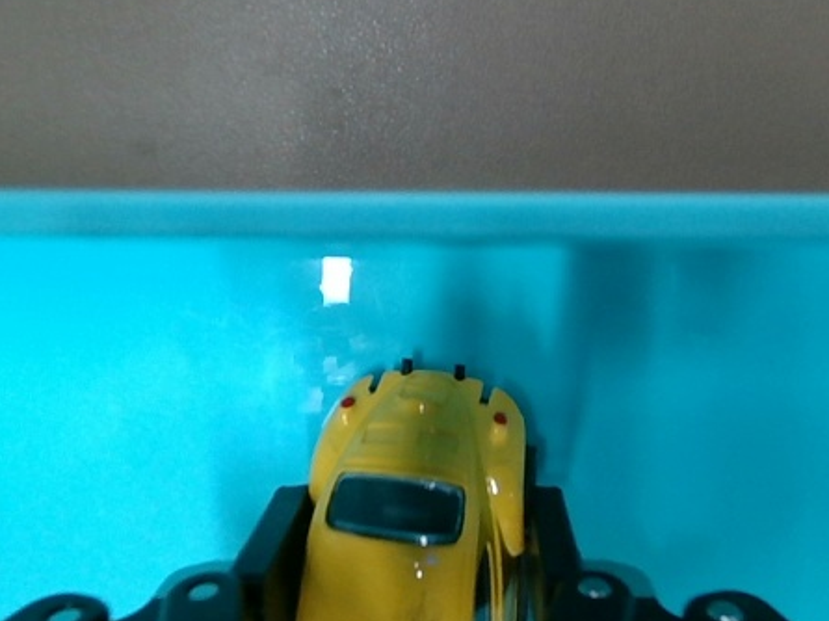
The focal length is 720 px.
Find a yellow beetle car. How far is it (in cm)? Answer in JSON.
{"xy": [411, 527], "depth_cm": 12.6}
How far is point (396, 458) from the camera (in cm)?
13.6
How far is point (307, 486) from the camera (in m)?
0.161
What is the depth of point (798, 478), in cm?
17.1
